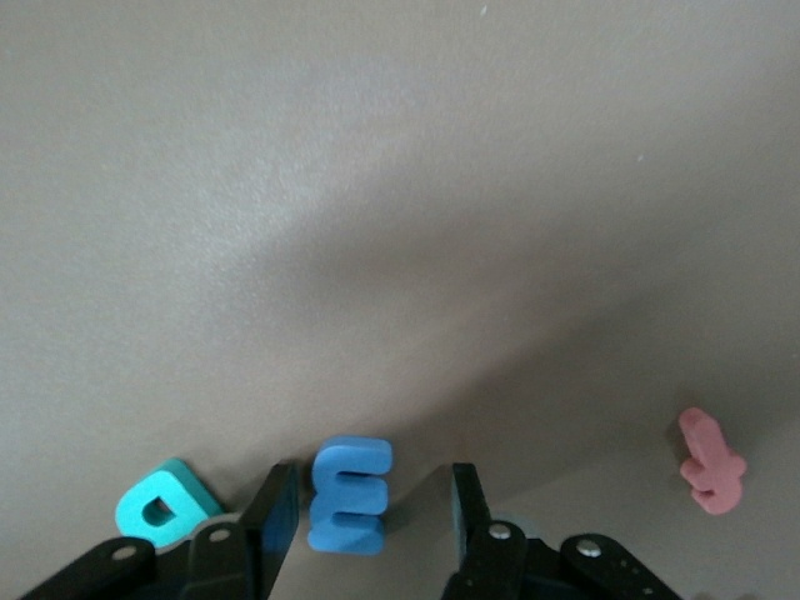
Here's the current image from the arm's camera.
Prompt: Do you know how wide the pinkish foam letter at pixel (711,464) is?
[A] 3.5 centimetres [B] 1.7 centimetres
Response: B

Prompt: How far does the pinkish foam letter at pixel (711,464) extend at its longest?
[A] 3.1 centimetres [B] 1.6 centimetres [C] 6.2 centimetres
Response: A

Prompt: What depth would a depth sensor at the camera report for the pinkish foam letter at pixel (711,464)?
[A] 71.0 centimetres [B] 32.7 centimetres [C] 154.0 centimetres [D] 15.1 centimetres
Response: D

